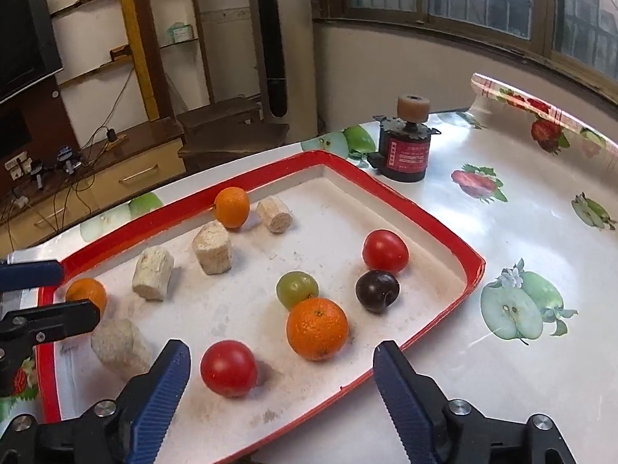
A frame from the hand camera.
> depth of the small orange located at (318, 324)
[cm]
17 centimetres, roughly.
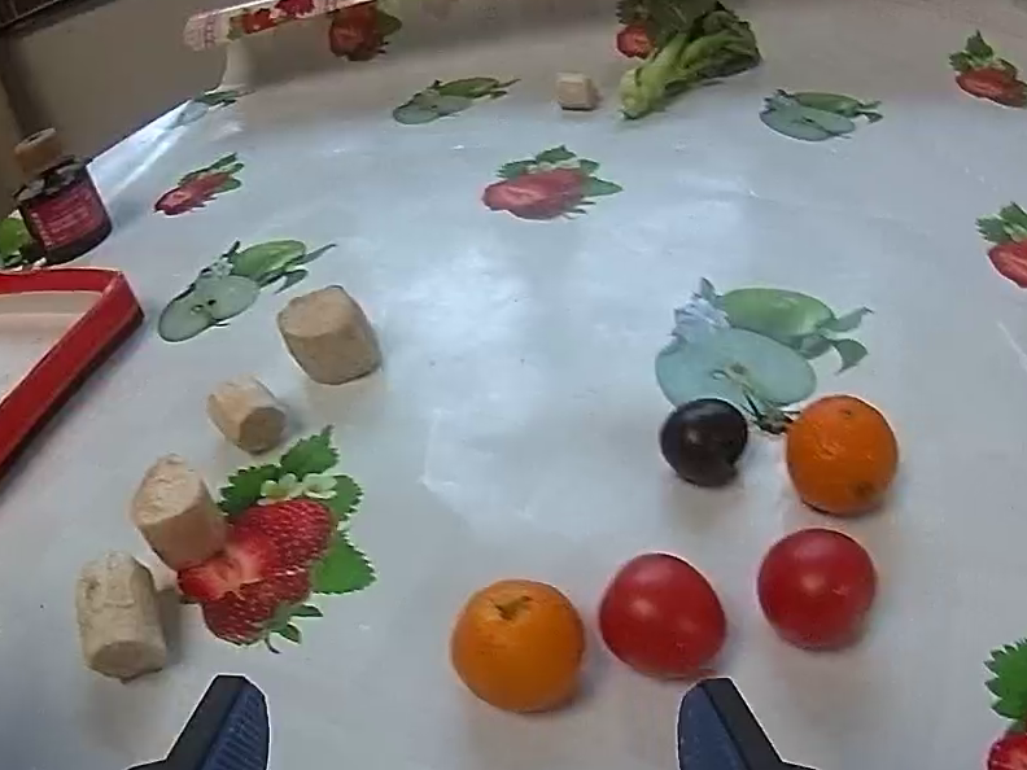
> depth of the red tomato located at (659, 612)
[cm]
20 centimetres, roughly.
